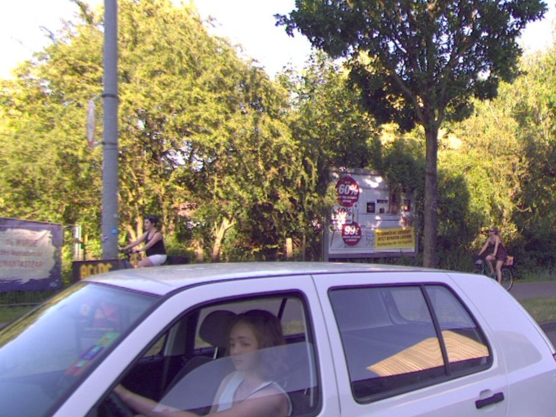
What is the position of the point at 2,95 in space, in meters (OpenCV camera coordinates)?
(-7.11, -2.84, 18.50)

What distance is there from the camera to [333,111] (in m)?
19.1

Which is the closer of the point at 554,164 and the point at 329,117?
the point at 329,117

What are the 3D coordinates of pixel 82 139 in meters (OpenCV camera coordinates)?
(-4.05, -1.40, 14.54)

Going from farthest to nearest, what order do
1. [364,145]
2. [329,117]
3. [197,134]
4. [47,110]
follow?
[364,145]
[329,117]
[47,110]
[197,134]

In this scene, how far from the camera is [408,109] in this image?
1203cm

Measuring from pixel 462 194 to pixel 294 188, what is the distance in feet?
19.3

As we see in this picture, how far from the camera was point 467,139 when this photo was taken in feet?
78.9

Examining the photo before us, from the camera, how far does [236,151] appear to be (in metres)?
17.1

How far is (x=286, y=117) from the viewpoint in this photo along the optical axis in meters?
17.6

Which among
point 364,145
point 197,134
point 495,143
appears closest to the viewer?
point 197,134

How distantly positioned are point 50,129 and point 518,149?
15499 millimetres

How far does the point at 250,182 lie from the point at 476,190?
8.39m

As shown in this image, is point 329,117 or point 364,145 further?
point 364,145

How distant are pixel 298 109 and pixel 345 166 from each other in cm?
238

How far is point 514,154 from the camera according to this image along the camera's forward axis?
22.3m

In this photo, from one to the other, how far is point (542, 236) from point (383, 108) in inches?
605

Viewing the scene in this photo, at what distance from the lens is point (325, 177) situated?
62.7 ft

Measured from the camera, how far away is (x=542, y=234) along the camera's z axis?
81.9 feet

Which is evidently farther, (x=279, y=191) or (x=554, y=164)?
(x=554, y=164)

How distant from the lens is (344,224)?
2053cm

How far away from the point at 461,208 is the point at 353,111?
5246mm

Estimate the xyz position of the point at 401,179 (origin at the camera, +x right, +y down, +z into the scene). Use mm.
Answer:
(4153, -934, 21013)
